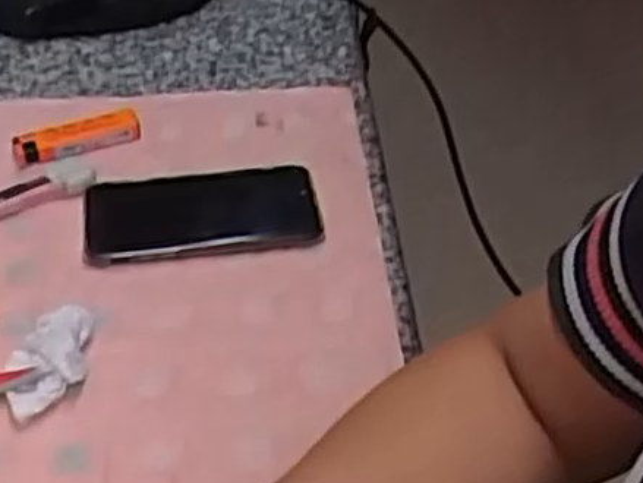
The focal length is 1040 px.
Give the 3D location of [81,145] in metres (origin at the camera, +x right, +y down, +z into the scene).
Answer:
(-0.154, -0.061, 0.659)

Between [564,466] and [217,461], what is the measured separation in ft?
0.51

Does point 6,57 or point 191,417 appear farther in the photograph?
point 6,57

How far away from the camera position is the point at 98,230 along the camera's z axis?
59.3cm

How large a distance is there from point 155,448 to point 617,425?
0.681ft

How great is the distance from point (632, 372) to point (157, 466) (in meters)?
0.22

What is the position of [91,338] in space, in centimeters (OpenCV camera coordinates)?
(-11.9, 5.0, 53.5)

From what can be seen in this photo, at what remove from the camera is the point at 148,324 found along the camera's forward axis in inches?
21.75

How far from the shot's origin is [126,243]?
0.58m

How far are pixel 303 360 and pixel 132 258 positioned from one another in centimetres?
11.8

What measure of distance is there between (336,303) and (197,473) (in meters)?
0.13

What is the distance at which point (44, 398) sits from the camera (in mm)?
503

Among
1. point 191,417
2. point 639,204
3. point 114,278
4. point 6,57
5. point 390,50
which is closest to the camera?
point 639,204

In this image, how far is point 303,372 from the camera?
53.5cm

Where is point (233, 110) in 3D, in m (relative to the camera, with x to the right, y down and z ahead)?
(-0.059, -0.088, 0.698)

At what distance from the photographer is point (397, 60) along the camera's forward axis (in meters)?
0.93

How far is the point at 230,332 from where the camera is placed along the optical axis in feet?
1.82

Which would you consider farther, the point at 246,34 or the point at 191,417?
the point at 246,34

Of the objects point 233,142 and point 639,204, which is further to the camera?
point 233,142

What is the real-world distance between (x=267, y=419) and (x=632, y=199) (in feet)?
0.70

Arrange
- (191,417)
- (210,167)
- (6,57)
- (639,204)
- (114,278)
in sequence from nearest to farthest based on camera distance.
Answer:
1. (639,204)
2. (191,417)
3. (114,278)
4. (210,167)
5. (6,57)

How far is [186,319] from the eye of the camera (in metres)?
0.56

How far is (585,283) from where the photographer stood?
0.40 meters
